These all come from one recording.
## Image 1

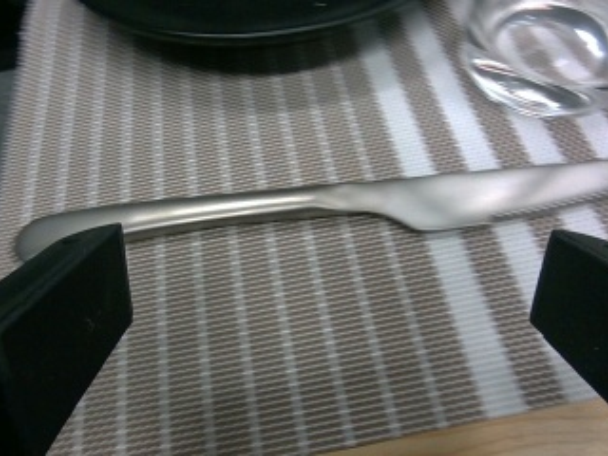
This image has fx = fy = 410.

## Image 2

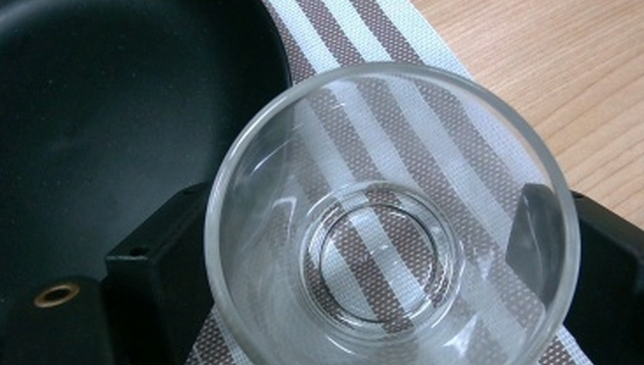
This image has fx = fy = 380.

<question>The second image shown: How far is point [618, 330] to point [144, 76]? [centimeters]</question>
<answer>roughly 19.9 centimeters</answer>
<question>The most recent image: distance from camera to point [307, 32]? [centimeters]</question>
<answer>roughly 19.0 centimeters</answer>
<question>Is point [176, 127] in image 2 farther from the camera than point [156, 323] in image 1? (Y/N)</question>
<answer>Y</answer>
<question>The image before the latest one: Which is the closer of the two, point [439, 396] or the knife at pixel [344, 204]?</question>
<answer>point [439, 396]</answer>
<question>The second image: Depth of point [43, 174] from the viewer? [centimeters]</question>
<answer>roughly 17.9 centimeters</answer>
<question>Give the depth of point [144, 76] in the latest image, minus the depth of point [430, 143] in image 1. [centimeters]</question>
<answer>3.2 centimeters</answer>
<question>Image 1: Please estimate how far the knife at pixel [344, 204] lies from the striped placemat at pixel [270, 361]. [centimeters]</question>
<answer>roughly 5.5 centimeters</answer>
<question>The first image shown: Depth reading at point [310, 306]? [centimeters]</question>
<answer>roughly 12.9 centimeters</answer>
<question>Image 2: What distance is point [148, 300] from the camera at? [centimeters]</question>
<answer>roughly 7.0 centimeters</answer>
